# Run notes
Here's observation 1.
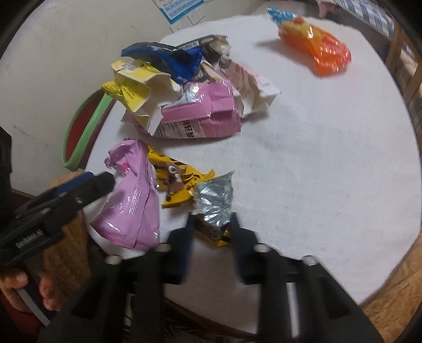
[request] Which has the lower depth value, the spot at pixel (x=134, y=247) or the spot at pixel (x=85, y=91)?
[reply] the spot at pixel (x=134, y=247)
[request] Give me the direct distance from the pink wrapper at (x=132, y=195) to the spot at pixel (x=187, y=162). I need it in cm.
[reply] 6.4 centimeters
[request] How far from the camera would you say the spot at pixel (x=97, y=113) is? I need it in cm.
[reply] 24.9 centimeters
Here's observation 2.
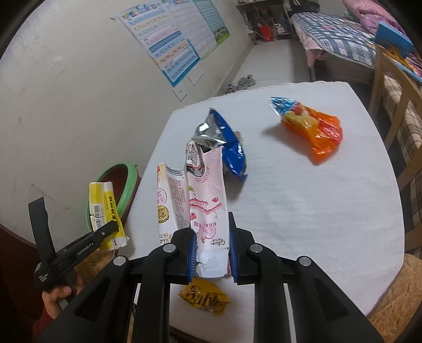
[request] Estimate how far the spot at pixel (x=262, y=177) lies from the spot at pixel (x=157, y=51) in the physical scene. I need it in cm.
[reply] 87.7 centimeters
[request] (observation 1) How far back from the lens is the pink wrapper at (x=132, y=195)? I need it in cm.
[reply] 13.6 centimeters
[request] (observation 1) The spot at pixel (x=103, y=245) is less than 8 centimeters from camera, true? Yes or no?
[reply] no
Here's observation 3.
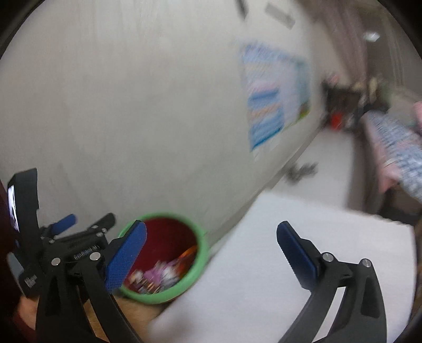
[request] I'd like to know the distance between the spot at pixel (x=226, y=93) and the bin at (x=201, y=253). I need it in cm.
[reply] 60.4 centimeters
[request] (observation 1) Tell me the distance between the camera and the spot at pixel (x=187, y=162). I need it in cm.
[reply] 16.4 centimeters
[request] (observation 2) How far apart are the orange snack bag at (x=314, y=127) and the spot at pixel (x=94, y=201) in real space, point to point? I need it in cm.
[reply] 37.5 centimeters
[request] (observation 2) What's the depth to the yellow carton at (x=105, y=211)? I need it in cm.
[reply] 23.0 centimeters
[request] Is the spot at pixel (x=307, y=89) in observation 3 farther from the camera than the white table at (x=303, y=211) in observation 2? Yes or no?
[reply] yes
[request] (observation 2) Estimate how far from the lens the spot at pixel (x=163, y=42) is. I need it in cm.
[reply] 65.7 centimeters
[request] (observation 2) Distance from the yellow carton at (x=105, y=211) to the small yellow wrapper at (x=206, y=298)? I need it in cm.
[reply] 20.8 centimeters
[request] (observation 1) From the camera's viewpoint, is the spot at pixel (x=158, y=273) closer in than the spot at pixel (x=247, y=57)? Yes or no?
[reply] yes
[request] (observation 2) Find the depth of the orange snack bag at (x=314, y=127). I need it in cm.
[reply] 20.7 centimeters
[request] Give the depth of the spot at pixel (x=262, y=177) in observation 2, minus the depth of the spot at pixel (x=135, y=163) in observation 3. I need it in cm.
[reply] -20.7 centimeters
